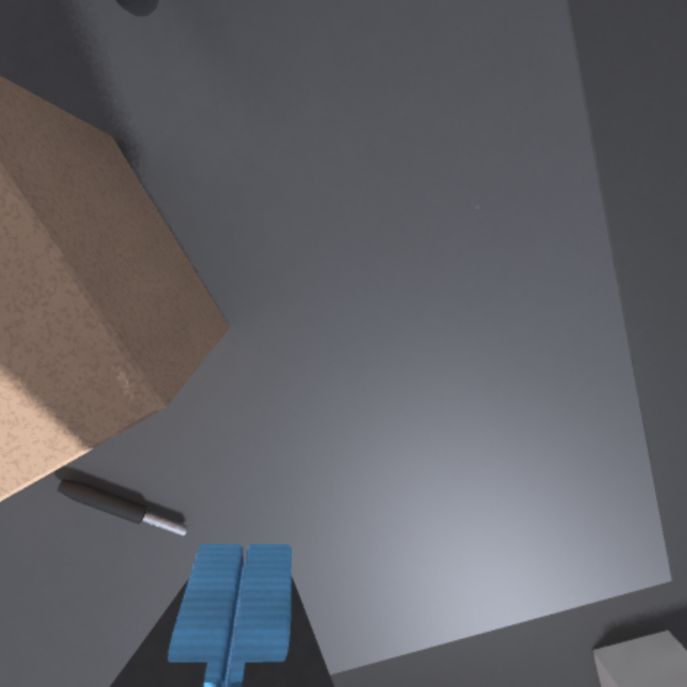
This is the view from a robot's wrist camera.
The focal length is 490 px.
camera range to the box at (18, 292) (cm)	8.7
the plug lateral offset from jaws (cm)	left 5.9
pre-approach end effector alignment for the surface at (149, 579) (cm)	left 5.1, down 7.6
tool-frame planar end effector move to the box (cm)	left 3.9, up 5.4
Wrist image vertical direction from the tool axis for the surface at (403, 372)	up
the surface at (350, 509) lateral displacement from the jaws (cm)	right 3.3
